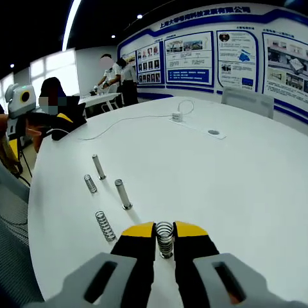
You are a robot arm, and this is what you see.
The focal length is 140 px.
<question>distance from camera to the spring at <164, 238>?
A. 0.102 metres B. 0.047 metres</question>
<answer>A</answer>
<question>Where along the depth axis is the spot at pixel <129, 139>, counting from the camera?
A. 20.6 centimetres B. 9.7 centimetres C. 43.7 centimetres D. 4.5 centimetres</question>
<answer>C</answer>
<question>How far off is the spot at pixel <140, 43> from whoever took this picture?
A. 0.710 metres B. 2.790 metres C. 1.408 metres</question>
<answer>B</answer>
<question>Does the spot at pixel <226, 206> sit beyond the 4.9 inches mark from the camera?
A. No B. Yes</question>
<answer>B</answer>
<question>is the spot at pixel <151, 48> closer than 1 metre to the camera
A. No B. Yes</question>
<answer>A</answer>
